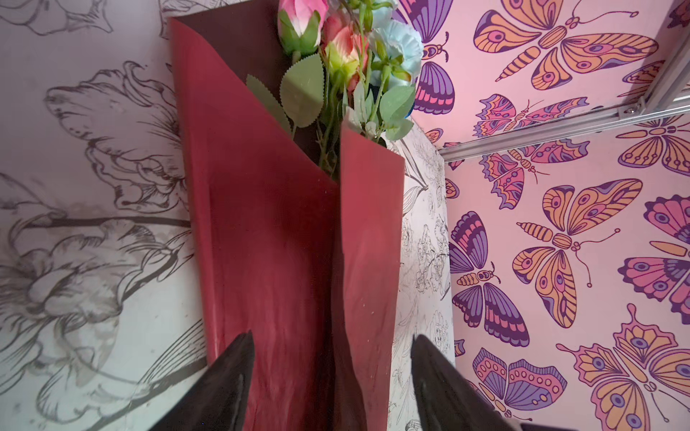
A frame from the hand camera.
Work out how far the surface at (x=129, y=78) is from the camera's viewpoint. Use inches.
6 inches
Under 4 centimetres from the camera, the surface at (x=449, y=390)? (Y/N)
N
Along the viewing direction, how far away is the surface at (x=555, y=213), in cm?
58 centimetres
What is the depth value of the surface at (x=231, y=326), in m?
0.17 metres
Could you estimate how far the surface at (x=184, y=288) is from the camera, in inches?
6 inches
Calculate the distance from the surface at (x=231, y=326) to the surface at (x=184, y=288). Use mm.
41 millimetres
